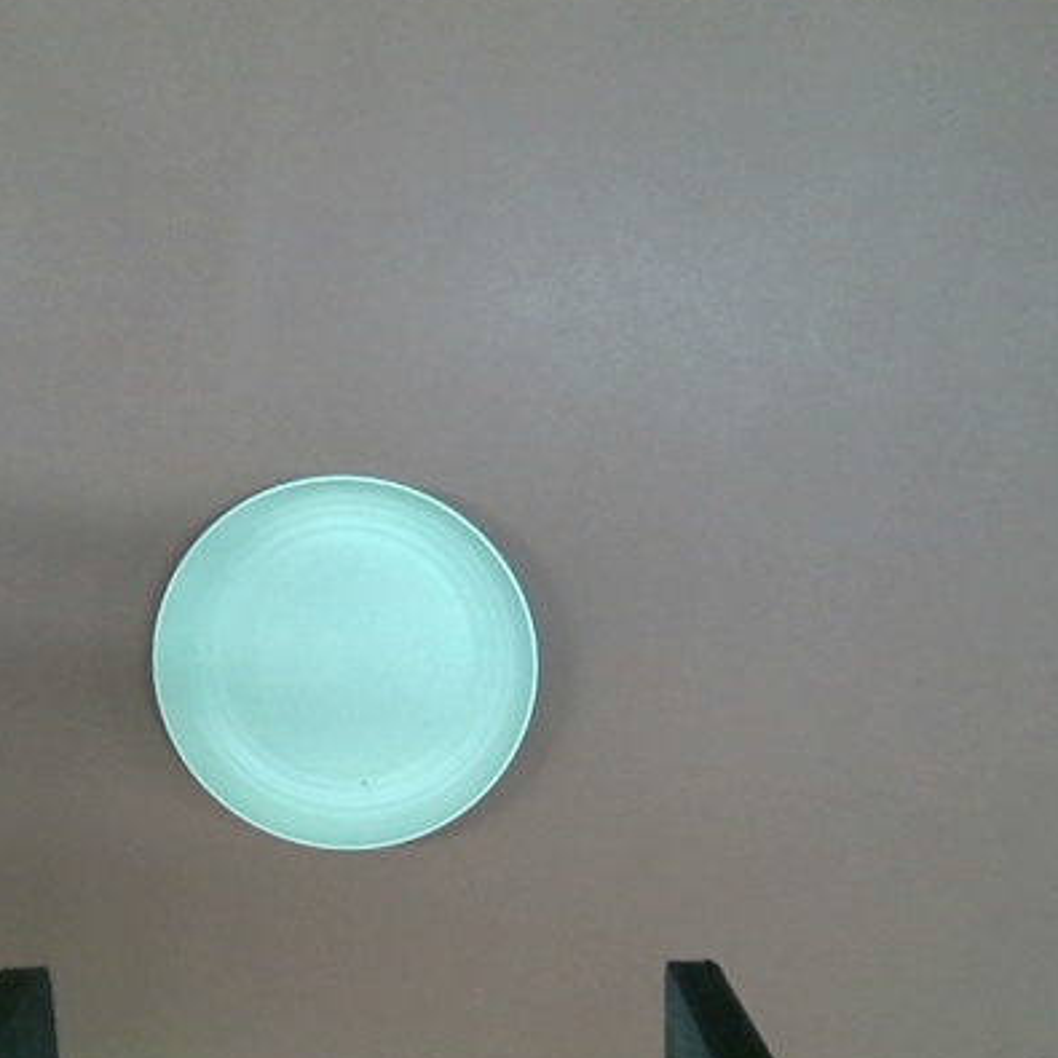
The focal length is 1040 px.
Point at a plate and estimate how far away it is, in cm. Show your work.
Location: (344, 628)
Endpoints: (154, 662), (537, 662)
Apparent size = 537 - 154 = 383 px
Physical size ~ 22.3 cm
Distance from the camera = focal length * physical size / apparent size = 1040 * 22.3 / 383 = 60.6 cm
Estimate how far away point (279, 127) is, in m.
0.569
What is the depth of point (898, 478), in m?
0.599
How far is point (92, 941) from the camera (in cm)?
66.7
